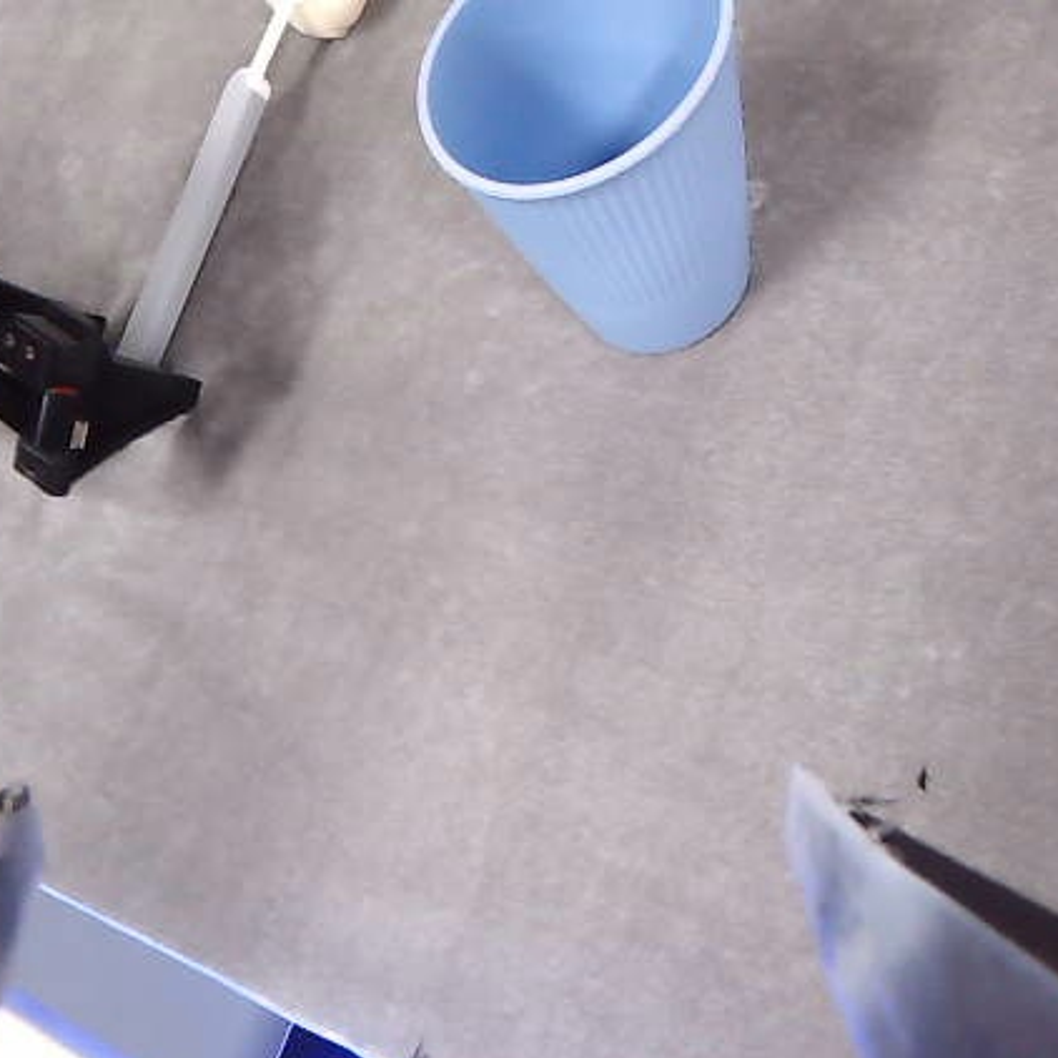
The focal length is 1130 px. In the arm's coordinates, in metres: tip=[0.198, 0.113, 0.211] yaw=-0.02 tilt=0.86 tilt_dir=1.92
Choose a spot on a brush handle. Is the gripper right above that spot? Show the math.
Brush handle: at (244, 99)
Going straight down, the gripper lands at: (706, 978)
Offset right in the image ≈ -0.149 m
Offset up in the image ≈ 0.338 m
Image right, in the arm's axes = (cos(yaw), sin(yaw)) = (cos(-0.02), sin(-0.02)) = (1.000, -0.020)
Image up, in the arm's axes = (-sin(yaw), cos(yaw)) = (0.020, 1.000)
Move = offset right × image right + offset up × image up = -0.149 × (1.000, -0.020) + 0.338 × (0.020, 1.000) = (-0.142, 0.341) m
New position = tip + move = (0.198, 0.113) + (-0.142, 0.341) = (0.056, 0.454) m
Distance to move = √((-0.142)² + 0.341²) = 0.369 m
Lined up (within 0.02 m)? 0.369 ≥ 0.02, so no
